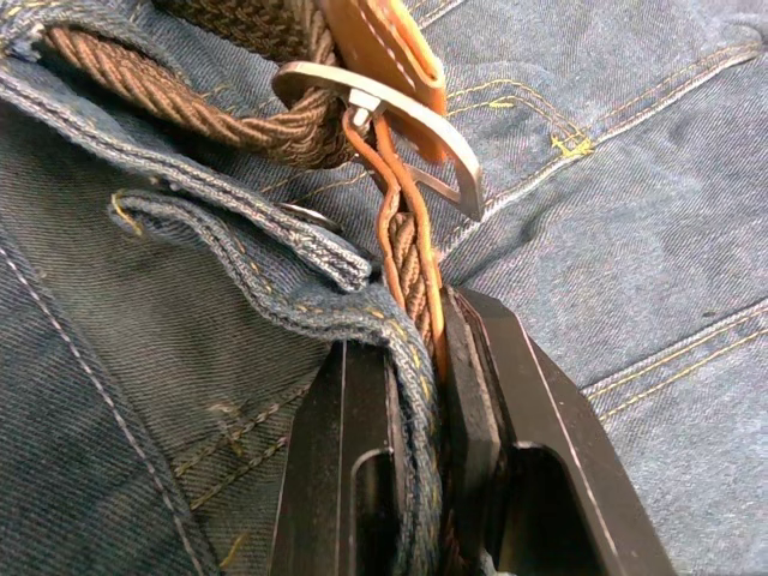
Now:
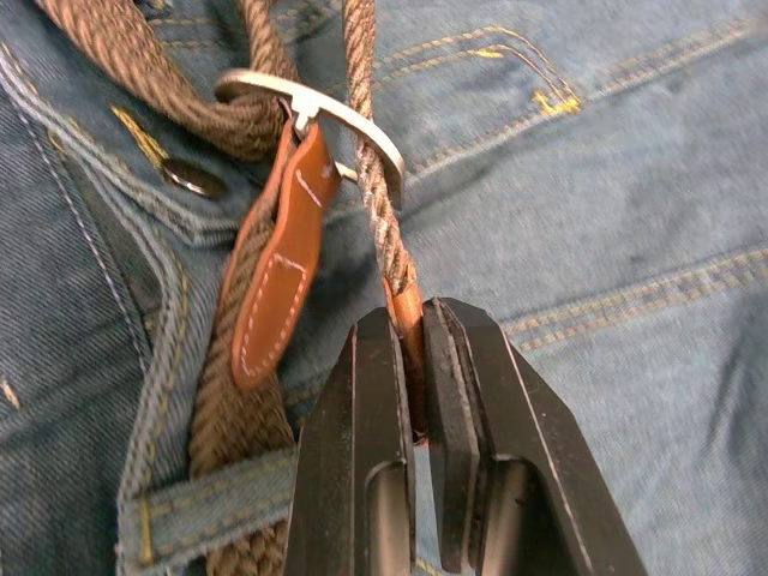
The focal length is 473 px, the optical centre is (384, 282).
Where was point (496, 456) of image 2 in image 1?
on the gripper
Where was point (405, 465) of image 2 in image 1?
on the gripper
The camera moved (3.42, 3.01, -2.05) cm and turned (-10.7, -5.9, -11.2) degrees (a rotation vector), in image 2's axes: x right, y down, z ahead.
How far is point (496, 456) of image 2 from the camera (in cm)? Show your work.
In image 1: it moves with the camera, so can't triangulate
Depth by eye ≈ 5.8 cm
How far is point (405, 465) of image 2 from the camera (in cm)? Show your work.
In image 1: it moves with the camera, so can't triangulate
Depth by eye ≈ 5.9 cm
